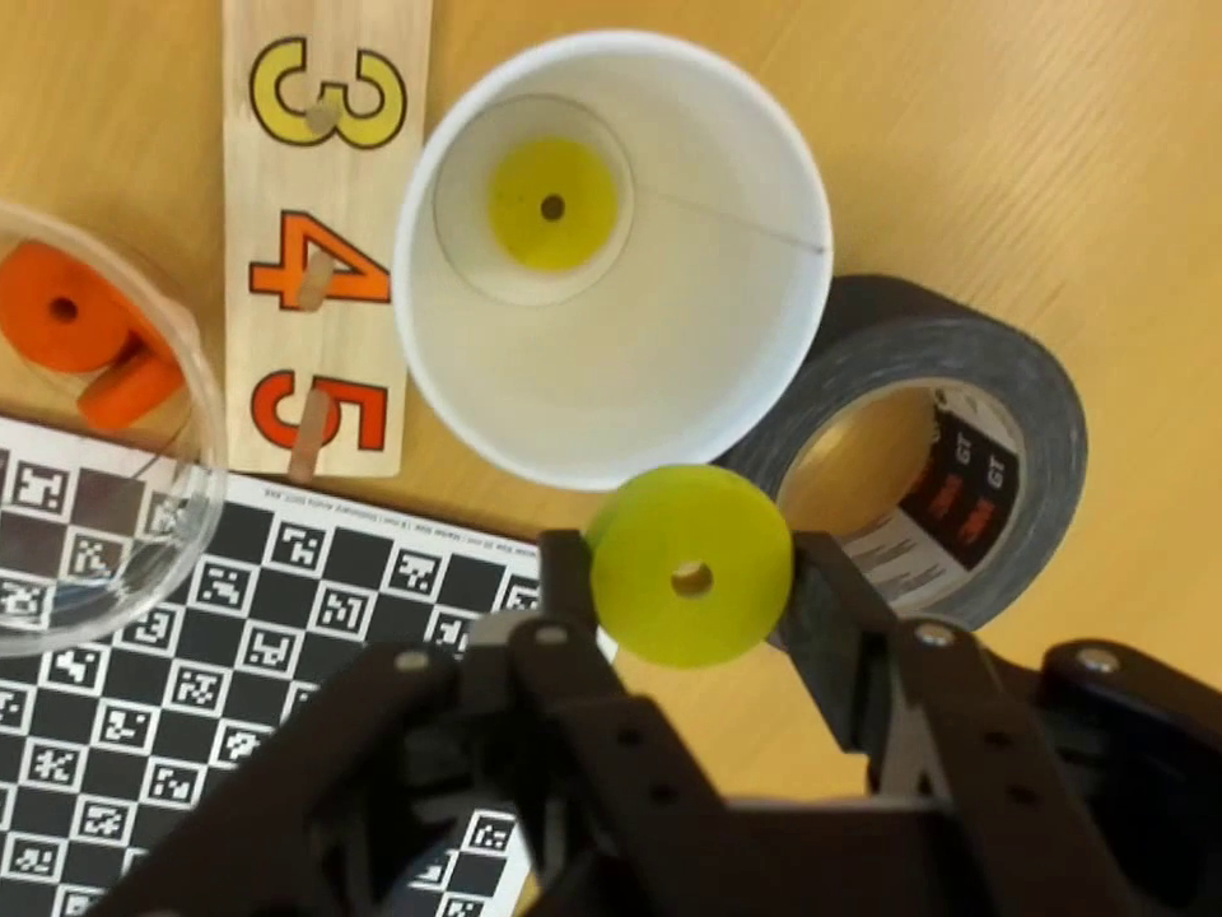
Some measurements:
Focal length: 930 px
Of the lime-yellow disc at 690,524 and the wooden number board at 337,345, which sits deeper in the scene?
wooden number board
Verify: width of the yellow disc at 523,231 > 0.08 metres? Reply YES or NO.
NO.
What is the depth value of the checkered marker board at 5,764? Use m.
0.317
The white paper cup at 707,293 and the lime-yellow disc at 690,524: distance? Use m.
0.087
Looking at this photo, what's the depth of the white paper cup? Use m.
0.232
